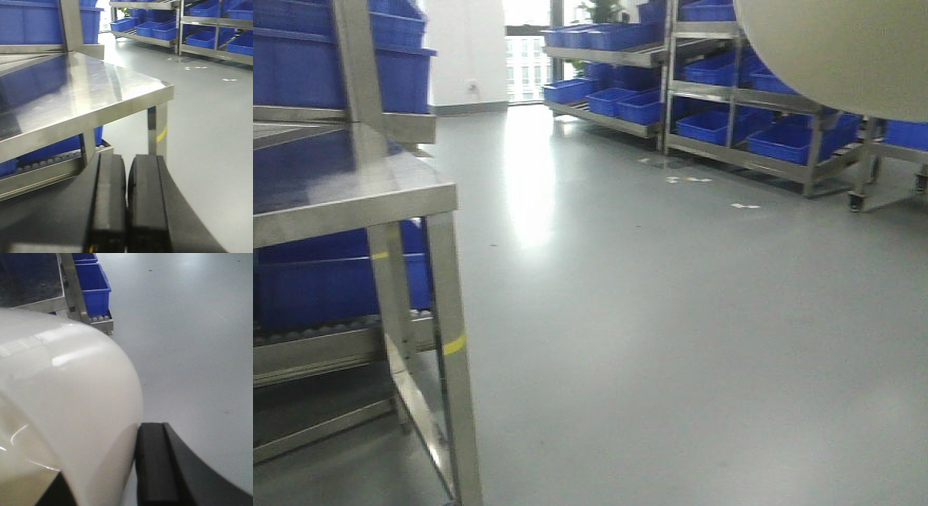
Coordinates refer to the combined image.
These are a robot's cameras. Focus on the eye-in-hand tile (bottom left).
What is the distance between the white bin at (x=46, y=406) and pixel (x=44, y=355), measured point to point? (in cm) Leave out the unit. 2.0
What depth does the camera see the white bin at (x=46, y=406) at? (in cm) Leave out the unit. 7.9
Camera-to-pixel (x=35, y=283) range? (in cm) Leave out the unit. 77.9
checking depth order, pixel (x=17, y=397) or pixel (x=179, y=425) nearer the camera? pixel (x=17, y=397)
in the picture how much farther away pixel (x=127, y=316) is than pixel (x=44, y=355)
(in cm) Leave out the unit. 181.0
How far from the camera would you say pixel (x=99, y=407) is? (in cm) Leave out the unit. 10.0
